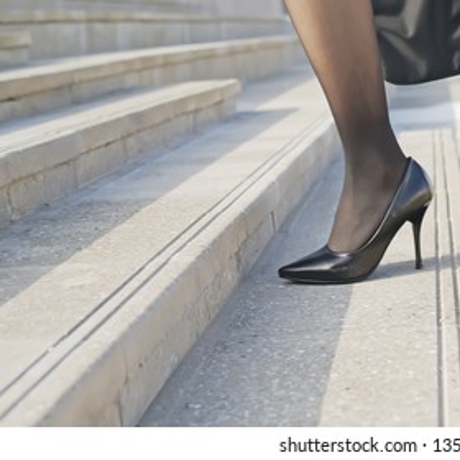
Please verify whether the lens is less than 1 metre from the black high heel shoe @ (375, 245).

No

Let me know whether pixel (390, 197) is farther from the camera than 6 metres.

No

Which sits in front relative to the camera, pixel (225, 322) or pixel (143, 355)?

pixel (143, 355)

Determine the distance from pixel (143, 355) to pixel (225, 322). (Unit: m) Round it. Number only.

0.3

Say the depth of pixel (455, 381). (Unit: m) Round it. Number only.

2.2

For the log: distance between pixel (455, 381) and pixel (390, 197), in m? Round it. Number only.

0.5

